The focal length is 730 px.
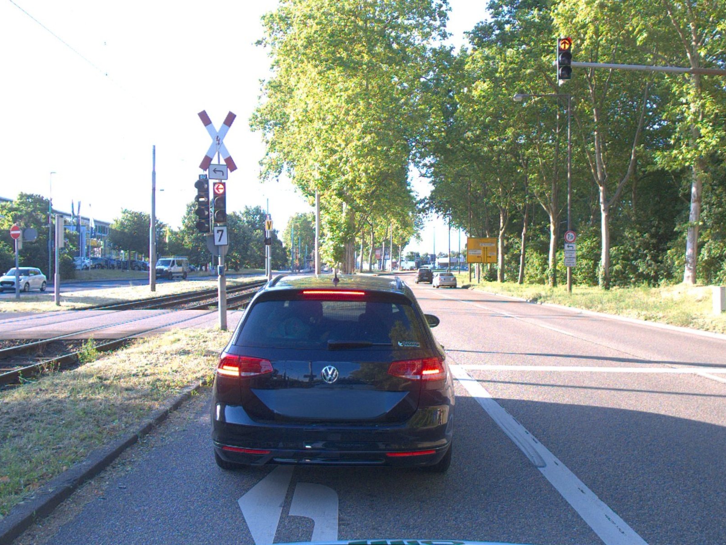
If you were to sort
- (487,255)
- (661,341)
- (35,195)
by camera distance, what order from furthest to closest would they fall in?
(35,195), (487,255), (661,341)

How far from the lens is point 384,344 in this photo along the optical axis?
4804 millimetres

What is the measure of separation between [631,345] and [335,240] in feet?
86.3

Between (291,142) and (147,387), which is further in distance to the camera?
(291,142)

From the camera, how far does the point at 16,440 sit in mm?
6046

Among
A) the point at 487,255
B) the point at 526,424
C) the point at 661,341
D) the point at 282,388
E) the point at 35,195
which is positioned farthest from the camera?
the point at 35,195

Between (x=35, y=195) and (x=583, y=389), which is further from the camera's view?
(x=35, y=195)

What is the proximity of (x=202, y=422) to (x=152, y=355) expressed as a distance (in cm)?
451

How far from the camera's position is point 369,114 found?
35.9 metres

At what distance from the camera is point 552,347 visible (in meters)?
14.8

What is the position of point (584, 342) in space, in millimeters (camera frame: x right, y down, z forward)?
(4863, 1463, 16061)

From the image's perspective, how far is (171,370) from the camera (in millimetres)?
9755

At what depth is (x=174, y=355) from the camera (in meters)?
11.5

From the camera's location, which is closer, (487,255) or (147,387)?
(147,387)

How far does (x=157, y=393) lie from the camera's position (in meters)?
8.17

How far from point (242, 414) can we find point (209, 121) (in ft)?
37.7

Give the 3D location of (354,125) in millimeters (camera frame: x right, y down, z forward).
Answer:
(-427, -7320, 38180)

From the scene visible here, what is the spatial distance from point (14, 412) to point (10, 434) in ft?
3.79

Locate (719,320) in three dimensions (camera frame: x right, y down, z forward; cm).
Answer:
(960, 124, 1968)

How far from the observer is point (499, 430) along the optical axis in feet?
23.5

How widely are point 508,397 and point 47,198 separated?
7327 centimetres

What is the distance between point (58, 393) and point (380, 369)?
4.94 metres

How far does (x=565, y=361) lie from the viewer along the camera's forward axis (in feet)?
41.2
